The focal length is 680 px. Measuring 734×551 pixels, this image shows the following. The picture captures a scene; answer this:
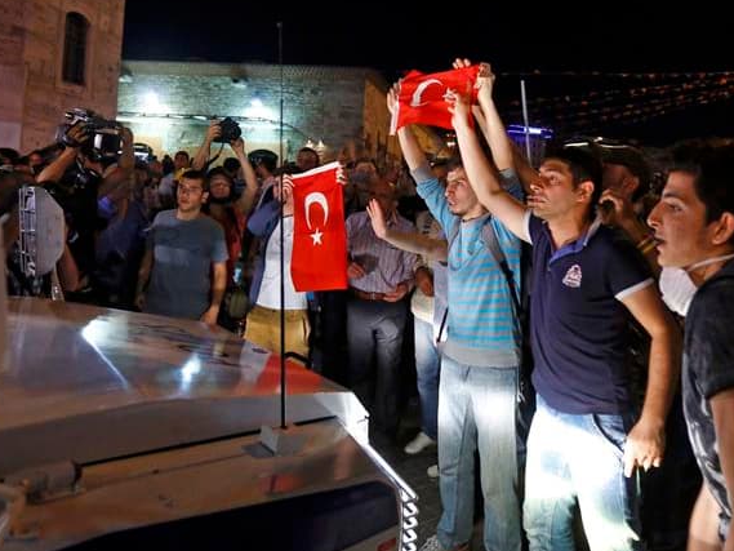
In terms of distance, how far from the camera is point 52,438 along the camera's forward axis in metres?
1.45

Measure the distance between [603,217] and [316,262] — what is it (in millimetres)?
1837

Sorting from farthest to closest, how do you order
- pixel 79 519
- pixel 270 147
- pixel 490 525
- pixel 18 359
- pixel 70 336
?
pixel 270 147
pixel 490 525
pixel 70 336
pixel 18 359
pixel 79 519

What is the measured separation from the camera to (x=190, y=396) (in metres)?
1.74

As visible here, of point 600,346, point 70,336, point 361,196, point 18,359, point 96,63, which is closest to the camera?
point 18,359

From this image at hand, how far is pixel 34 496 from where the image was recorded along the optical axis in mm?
1298

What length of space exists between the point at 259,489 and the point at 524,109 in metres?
3.82

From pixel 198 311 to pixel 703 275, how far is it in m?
3.95

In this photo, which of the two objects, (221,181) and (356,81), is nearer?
(221,181)

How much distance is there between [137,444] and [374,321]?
3.86 metres

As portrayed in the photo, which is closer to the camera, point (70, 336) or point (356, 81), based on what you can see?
point (70, 336)

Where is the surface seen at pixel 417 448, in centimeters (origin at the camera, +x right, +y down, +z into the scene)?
(39, 135, 538)

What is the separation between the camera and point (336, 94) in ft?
95.6

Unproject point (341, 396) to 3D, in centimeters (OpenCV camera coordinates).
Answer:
(-8, 37, 210)

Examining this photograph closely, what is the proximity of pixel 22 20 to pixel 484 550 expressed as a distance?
17.3m

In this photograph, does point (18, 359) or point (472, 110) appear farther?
point (472, 110)

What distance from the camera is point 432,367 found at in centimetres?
535

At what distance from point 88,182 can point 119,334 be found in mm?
3559

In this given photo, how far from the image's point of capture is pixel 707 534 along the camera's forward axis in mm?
2059

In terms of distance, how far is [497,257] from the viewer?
139 inches

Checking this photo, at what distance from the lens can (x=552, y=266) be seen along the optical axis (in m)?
3.01

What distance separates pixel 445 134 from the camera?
33.0 feet

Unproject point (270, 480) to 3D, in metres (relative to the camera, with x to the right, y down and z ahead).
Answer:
(-0.22, 0.47, 1.55)
